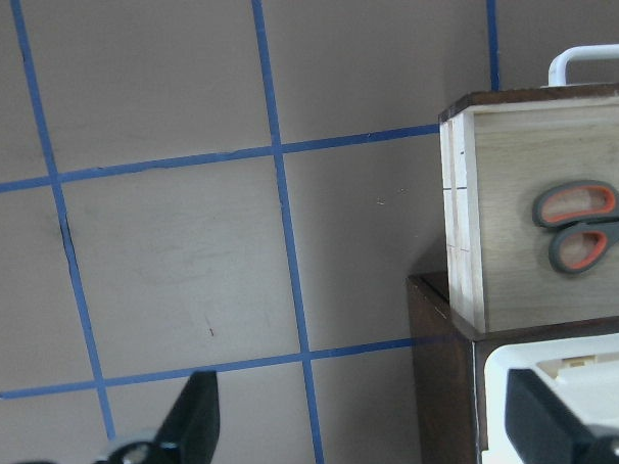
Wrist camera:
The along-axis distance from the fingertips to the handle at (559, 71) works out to 24.5 cm.
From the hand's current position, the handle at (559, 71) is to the right.
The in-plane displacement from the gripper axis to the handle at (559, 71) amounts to 16.3 cm to the right and 12.7 cm up.
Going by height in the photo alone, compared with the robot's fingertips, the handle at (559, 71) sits higher.
